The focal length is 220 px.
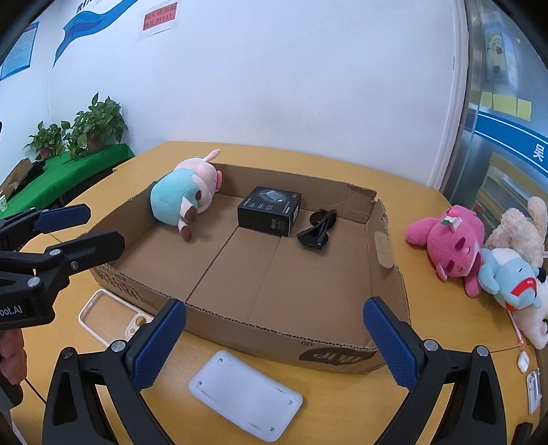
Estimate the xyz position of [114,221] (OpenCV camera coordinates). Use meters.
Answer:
(-0.267, -0.007, 0.287)

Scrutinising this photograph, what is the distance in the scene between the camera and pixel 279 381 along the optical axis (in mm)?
192

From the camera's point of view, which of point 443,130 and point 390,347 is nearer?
point 390,347

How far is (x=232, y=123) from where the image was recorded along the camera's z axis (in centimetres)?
87.8

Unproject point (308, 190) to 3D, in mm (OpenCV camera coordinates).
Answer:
(75, -69, 459)

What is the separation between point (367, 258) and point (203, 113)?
91.6 centimetres

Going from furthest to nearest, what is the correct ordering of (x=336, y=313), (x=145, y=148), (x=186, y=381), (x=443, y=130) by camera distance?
(x=145, y=148), (x=443, y=130), (x=336, y=313), (x=186, y=381)

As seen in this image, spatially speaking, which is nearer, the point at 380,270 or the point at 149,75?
the point at 380,270

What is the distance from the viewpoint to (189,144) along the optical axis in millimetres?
923

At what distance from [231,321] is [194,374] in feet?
0.340

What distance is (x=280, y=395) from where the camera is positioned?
0.526ft

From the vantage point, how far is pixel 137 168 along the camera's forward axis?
2.182 ft

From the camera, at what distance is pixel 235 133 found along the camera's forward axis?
90.2 cm

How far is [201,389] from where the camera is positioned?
6.13 inches

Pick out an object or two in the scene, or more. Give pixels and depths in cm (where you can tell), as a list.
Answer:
- black carton (269, 210): 37.8 cm
- teal-and-pink plush pig (182, 196): 34.2 cm
- cream phone case (105, 319): 21.4 cm
- shallow cardboard box (389, 301)

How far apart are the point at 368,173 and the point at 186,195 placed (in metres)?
0.682

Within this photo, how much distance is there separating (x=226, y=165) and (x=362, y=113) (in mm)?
611

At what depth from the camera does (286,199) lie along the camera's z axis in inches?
16.40
